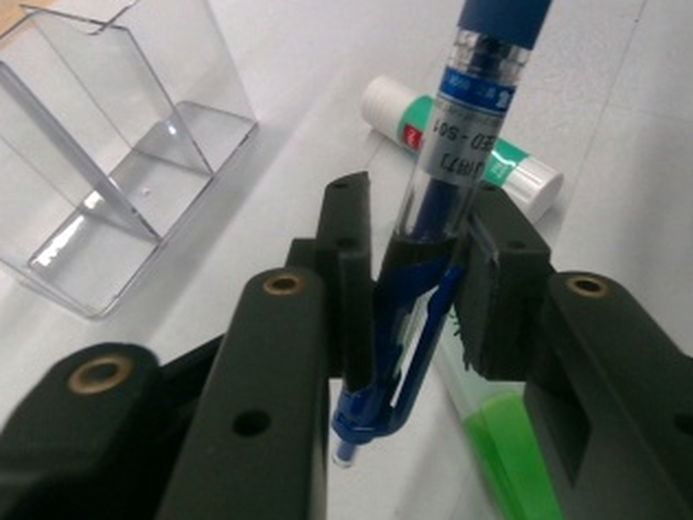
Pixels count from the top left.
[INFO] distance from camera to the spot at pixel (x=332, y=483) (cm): 15.6
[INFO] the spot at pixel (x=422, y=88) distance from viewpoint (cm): 24.9
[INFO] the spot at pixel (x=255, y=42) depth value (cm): 29.5
